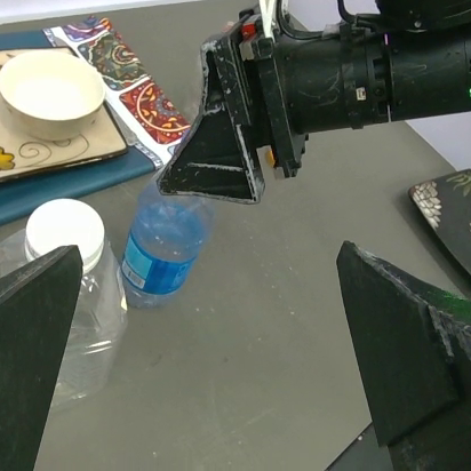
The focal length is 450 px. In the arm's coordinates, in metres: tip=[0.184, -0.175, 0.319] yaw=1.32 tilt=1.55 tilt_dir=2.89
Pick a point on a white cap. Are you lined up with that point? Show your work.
White cap: pixel (63, 222)
Where the gripper would land if it went straight down: (108, 437)
Offset right in the image ≈ -0.056 m
Offset up in the image ≈ 0.056 m
Image right, in the arm's axes = (cos(yaw), sin(yaw)) = (cos(1.32), sin(1.32)) = (0.248, 0.969)
Image up, in the arm's axes = (-sin(yaw), cos(yaw)) = (-0.969, 0.248)
Move = offset right · image right + offset up · image up = -0.056 · (0.248, 0.969) + 0.056 · (-0.969, 0.248) = (-0.068, -0.040) m
New position = tip + move = (0.184, -0.175) + (-0.068, -0.040) = (0.116, -0.215) m
Length of the move = √((-0.068)² + (-0.040)²) = 0.079 m
Lined up (within 0.02 m)? 0.079 ≥ 0.02, so no
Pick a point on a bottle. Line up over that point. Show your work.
Bottle: pixel (172, 225)
Where the gripper would land if it went straight down: (108, 437)
Offset right in the image ≈ 0.015 m
Offset up in the image ≈ 0.120 m
Image right, in the arm's axes = (cos(yaw), sin(yaw)) = (cos(1.32), sin(1.32)) = (0.248, 0.969)
Image up, in the arm's axes = (-sin(yaw), cos(yaw)) = (-0.969, 0.248)
Move = offset right · image right + offset up · image up = 0.015 · (0.248, 0.969) + 0.120 · (-0.969, 0.248) = (-0.113, 0.044) m
New position = tip + move = (0.184, -0.175) + (-0.113, 0.044) = (0.071, -0.131) m
Length of the move = √((-0.113)² + 0.044²) = 0.121 m
Lined up to begin with (within 0.02 m)? 0.121 ≥ 0.02, so no
